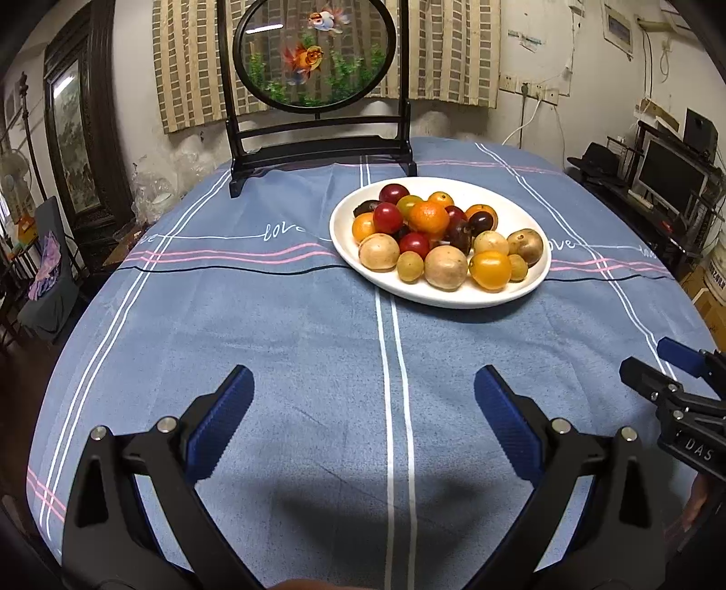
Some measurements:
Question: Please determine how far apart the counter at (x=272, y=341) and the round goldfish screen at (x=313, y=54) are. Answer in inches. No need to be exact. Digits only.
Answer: 19

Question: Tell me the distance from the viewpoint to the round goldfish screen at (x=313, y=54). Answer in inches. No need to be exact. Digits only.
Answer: 15

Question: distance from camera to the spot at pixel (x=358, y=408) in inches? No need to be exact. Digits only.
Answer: 7

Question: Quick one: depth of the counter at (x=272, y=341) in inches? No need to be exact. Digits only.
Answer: 9

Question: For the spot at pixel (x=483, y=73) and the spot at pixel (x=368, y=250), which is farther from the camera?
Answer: spot at pixel (x=483, y=73)

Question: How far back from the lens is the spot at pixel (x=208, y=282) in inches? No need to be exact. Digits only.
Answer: 11

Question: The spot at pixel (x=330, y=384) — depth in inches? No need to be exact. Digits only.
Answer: 8

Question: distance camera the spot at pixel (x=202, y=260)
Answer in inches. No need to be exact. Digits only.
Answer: 12

